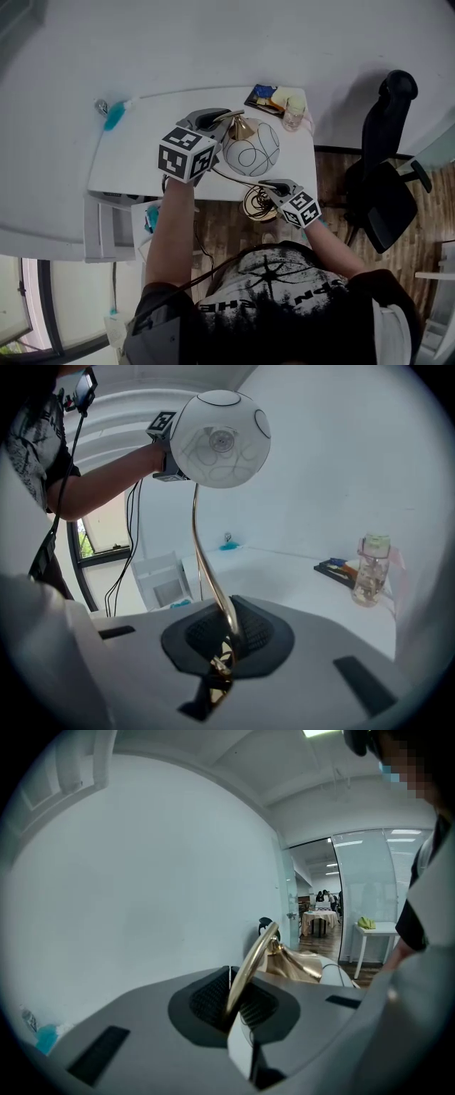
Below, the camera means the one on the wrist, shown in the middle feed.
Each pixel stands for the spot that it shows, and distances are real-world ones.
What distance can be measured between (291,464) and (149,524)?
1.116 meters

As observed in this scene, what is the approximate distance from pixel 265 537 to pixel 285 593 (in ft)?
1.807

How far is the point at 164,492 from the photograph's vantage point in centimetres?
81.5

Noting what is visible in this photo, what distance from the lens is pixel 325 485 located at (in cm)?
36.6

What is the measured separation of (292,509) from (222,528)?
690 mm

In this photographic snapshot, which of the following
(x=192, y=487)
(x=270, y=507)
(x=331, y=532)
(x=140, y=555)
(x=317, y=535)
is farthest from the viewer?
(x=192, y=487)

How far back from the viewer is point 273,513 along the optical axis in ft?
2.243

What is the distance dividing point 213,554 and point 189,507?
473 mm

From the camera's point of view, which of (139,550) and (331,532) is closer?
(331,532)

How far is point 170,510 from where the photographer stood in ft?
2.839

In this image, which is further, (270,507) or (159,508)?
(159,508)

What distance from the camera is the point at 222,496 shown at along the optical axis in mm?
1054

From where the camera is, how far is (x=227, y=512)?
1.093m

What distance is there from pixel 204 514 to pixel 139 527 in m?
0.583

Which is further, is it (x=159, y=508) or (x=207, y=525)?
(x=207, y=525)

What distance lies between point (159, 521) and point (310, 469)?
3.647 feet

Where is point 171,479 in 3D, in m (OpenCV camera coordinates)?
(-0.131, -0.157, 0.213)

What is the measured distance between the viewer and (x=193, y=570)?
0.606 m

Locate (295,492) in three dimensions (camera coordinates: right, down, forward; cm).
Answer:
(38.5, -30.9, 51.5)

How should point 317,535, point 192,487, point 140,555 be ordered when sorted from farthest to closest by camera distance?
point 192,487 > point 140,555 > point 317,535

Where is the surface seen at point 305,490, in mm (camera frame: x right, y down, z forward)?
(412, -299, 465)

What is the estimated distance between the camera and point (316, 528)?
0.465 m

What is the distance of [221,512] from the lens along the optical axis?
1.071 meters
